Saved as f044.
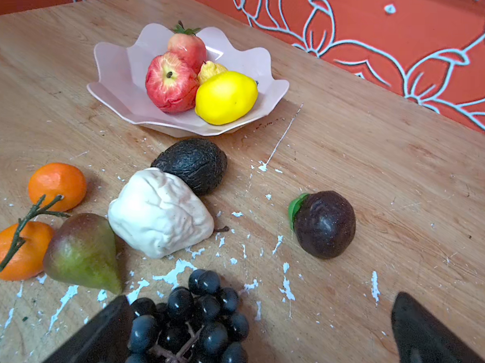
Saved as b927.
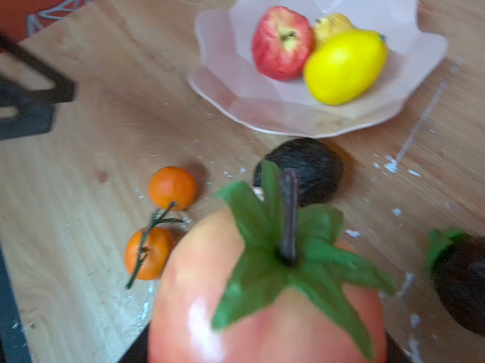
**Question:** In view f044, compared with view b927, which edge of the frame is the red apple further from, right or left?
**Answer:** Right

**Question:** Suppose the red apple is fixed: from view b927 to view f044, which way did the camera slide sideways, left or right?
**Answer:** Right

